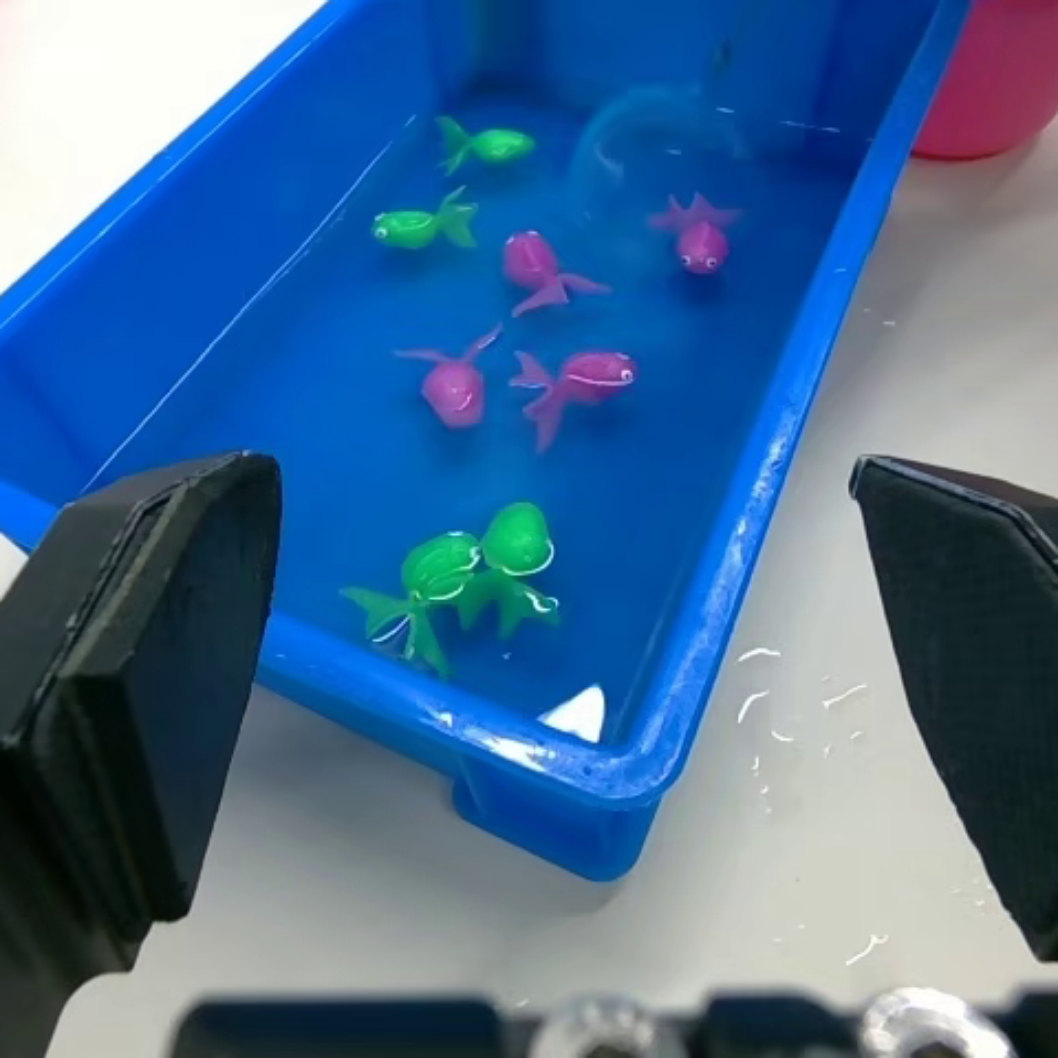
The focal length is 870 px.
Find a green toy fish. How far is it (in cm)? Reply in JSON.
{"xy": [406, 230], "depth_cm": 29.9}
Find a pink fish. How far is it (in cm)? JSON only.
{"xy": [530, 263], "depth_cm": 28.3}
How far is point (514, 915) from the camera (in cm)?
20.2
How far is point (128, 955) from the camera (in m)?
0.068
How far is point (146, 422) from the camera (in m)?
0.256
